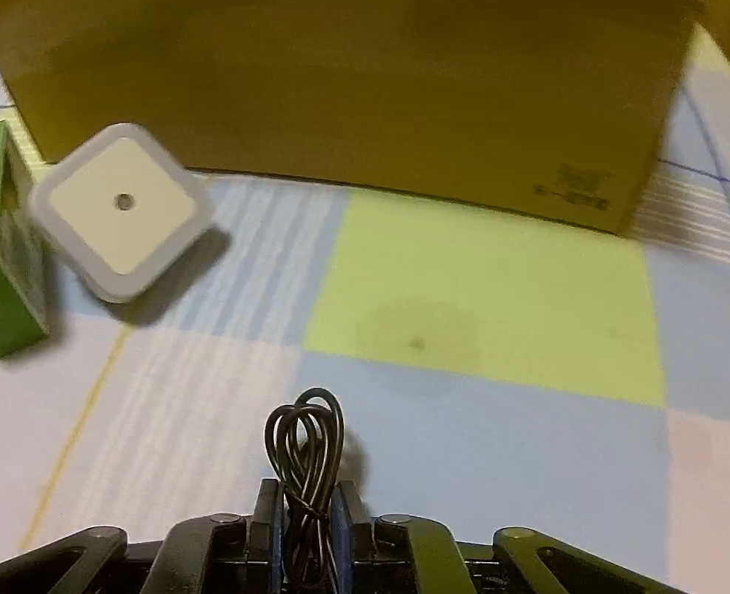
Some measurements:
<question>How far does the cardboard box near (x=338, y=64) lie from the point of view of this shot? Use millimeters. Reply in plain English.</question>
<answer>Somewhere near 216mm.</answer>
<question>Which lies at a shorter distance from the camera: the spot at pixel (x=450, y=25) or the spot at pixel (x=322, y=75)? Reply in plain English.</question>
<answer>The spot at pixel (x=450, y=25), it seems.</answer>
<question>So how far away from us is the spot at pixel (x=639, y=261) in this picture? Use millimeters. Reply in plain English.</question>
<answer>Maybe 245mm.</answer>
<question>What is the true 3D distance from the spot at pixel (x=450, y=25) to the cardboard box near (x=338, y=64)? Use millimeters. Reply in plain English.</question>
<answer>Estimated: 50mm.</answer>
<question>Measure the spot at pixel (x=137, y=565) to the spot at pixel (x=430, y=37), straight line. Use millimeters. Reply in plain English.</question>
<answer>I get 199mm.</answer>
